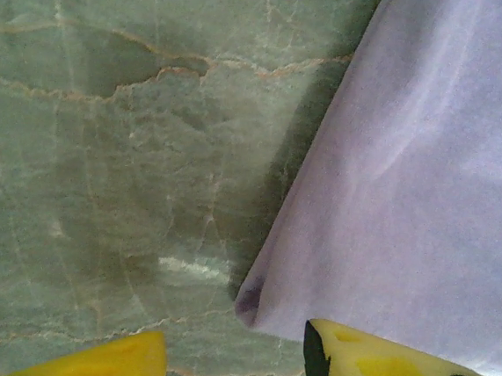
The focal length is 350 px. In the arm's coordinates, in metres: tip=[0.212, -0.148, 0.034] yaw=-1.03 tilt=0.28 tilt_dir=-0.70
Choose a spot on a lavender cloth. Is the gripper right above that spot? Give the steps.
Lavender cloth: at (390, 241)
Spot straight below the gripper: (214, 287)
Error right in the image ≈ 0.066 m
Error up in the image ≈ 0.008 m
Image right, in the arm's axes = (cos(yaw), sin(yaw)) = (cos(-1.03), sin(-1.03)) = (0.515, -0.857)
Image up, in the arm's axes = (-sin(yaw), cos(yaw)) = (0.857, 0.515)
Move = error right * image right + error up * image up = 0.066 * (0.515, -0.857) + 0.008 * (0.857, 0.515) = (0.041, -0.052) m
Target = tip + move = (0.212, -0.148) + (0.041, -0.052) = (0.253, -0.200) m
Length of the move = sqrt(0.041^2 + (-0.052)^2) = 0.066 m
Lined up (within 0.02 m)? 0.066 >= 0.02, so no
